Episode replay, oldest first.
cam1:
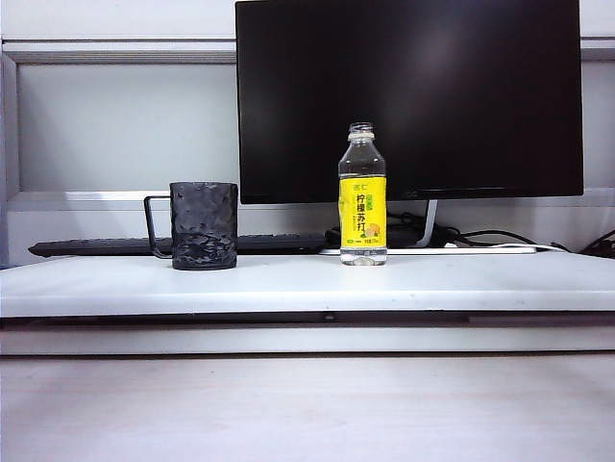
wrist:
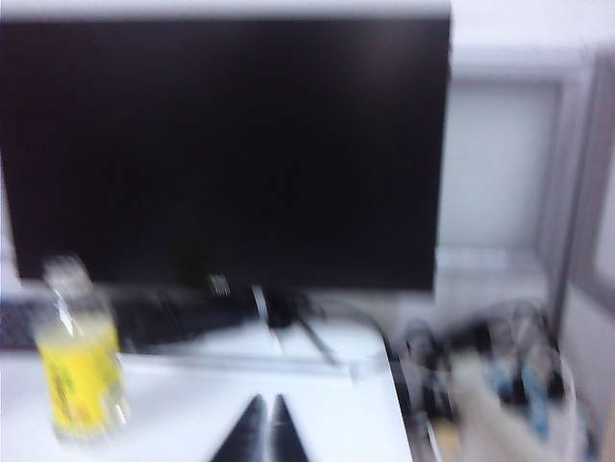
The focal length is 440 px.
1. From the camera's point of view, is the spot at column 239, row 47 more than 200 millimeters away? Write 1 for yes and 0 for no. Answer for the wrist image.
1
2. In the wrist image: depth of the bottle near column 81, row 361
388 millimeters
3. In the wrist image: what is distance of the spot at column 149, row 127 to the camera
510 millimeters
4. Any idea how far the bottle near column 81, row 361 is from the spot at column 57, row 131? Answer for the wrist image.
284 millimeters
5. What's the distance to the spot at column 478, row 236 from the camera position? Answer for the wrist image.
667 millimeters
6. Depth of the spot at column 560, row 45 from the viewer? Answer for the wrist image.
569 millimeters
